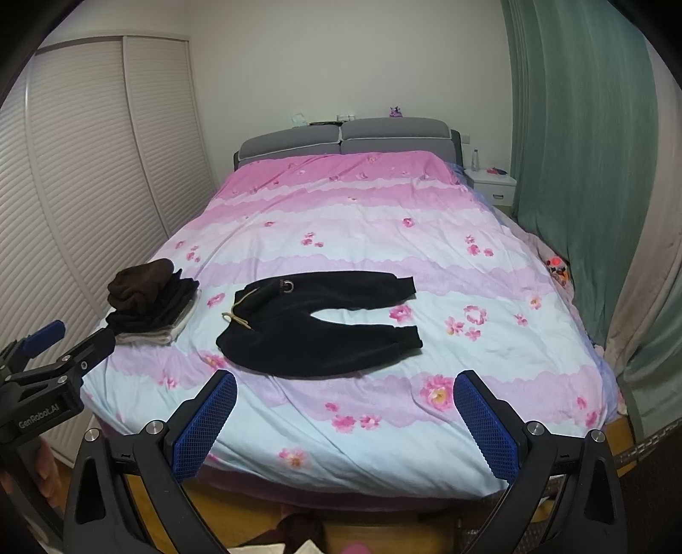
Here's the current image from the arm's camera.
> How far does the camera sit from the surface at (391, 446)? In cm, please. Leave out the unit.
40.2
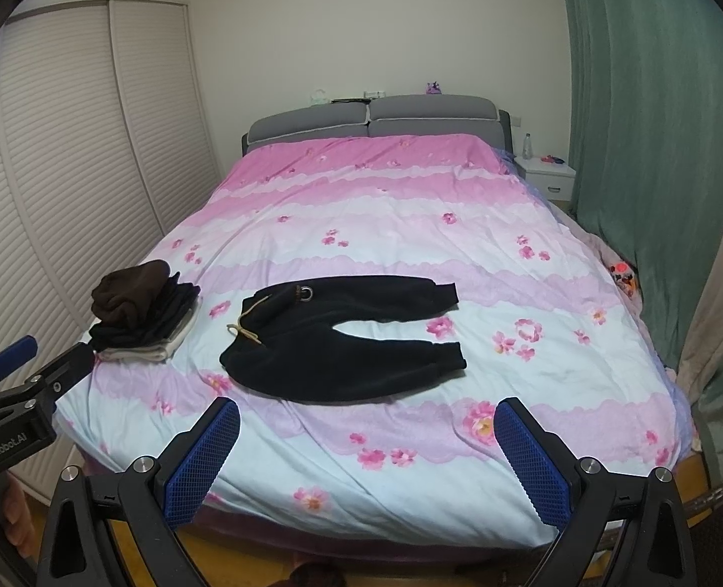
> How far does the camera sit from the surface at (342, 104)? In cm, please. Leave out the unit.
189.4
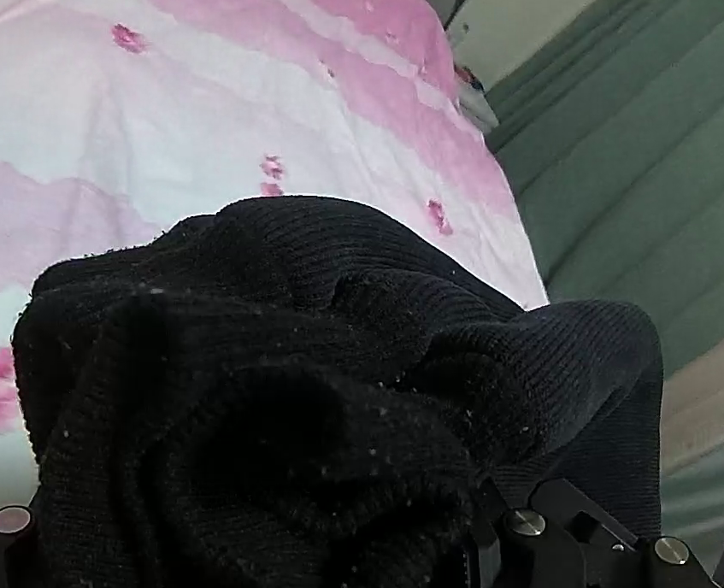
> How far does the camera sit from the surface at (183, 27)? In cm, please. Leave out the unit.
66.4
